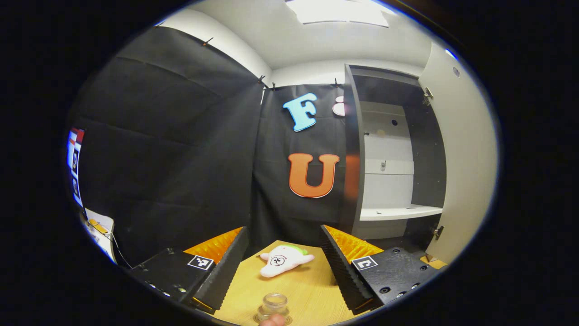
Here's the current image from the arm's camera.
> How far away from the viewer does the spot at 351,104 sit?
430 millimeters.
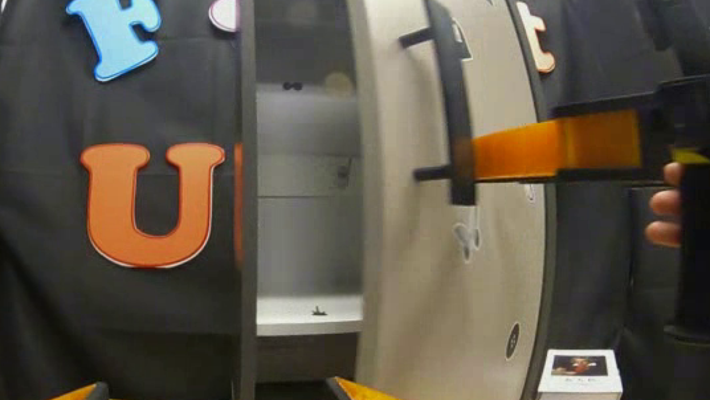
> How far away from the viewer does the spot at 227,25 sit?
902 millimeters.
